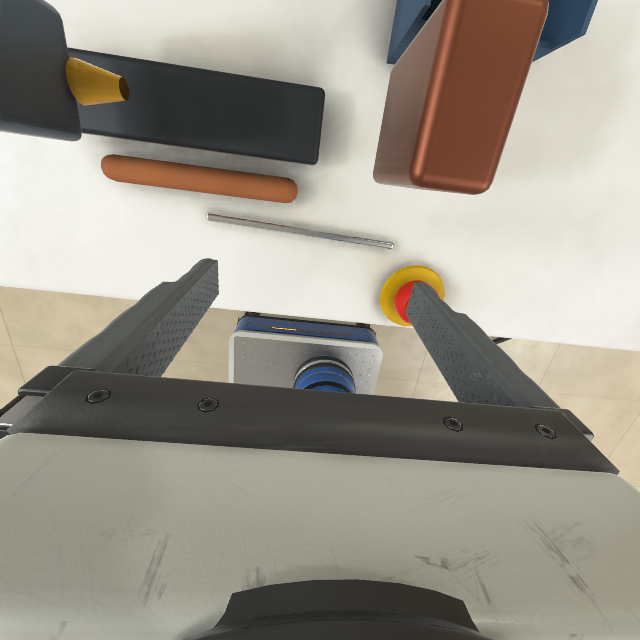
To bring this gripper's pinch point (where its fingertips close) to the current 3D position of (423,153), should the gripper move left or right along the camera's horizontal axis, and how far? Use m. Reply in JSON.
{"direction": "right", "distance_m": 0.059}

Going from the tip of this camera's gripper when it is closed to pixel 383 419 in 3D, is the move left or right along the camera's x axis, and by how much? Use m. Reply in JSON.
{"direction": "right", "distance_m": 0.018}

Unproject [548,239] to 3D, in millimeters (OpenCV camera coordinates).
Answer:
(303, -107, 409)

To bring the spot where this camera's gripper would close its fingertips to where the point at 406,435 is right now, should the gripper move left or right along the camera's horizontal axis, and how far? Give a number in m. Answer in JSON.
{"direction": "right", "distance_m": 0.022}

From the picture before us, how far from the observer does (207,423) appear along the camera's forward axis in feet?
0.216

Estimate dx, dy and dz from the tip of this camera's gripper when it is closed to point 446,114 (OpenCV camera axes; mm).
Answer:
(68, -85, -47)

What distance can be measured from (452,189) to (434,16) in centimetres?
8.6

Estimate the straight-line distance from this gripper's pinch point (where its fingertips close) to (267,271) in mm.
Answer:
226

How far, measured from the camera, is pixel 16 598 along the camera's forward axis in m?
0.038

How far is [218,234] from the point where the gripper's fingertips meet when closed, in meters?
0.244

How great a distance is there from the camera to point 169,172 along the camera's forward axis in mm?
340

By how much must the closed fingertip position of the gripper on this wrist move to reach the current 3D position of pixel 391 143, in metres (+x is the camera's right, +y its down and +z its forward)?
(0.054, -0.107, 0.017)

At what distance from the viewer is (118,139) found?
0.349 m

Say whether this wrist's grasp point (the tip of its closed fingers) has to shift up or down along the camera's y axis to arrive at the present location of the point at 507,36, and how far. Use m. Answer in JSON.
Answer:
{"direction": "up", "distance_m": 0.114}

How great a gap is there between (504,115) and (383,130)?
11.5cm

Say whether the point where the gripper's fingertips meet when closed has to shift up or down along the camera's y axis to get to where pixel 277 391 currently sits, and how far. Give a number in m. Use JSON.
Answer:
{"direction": "down", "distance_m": 0.040}

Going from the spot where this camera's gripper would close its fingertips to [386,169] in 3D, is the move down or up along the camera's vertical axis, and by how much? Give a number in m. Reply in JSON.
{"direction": "up", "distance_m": 0.091}

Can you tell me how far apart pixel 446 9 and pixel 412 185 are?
0.077 m

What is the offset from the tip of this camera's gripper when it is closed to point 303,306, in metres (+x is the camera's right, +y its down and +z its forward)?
(-0.021, 0.002, 0.233)

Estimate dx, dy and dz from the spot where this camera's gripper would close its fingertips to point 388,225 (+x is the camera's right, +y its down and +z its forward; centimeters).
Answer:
(9.1, -10.0, 18.9)
